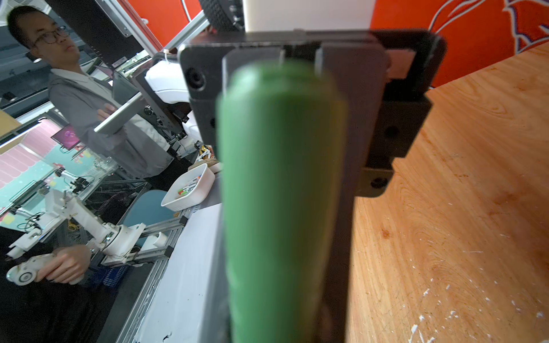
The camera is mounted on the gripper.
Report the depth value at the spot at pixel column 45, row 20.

~85.9 centimeters

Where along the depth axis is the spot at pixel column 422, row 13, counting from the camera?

~44.6 centimeters

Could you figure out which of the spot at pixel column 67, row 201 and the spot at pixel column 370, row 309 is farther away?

The spot at pixel column 67, row 201

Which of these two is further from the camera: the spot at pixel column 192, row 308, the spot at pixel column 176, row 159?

The spot at pixel column 176, row 159

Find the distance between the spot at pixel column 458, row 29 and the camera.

~45.7 centimeters

